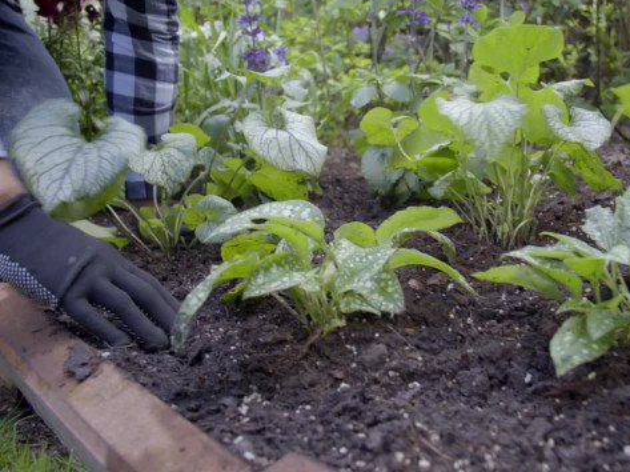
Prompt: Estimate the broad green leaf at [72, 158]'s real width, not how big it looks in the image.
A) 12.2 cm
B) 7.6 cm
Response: A

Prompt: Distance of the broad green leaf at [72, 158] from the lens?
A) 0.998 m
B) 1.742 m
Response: A

